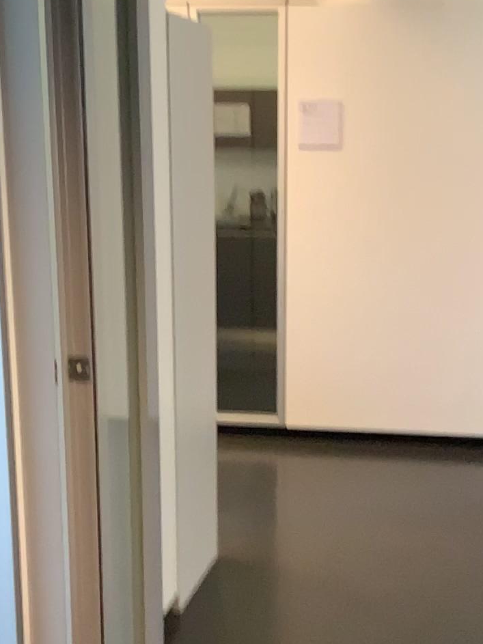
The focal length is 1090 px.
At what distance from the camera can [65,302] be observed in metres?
2.29

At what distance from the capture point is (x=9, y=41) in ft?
7.04

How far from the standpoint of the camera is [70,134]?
228 cm

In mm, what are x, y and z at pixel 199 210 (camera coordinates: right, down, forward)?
(-137, -364, 3614)

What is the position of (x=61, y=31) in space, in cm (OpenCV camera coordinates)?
(-36, -58, 224)

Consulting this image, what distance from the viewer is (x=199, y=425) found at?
3694 mm

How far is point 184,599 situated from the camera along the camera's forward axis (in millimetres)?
3571

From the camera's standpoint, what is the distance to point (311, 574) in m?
3.80

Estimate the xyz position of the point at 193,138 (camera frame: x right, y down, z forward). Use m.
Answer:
(-0.15, -0.58, 3.52)

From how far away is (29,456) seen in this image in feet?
7.57

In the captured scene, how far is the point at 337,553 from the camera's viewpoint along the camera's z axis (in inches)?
157

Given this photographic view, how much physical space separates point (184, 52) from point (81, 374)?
142 centimetres

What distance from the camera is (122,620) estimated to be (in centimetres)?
255
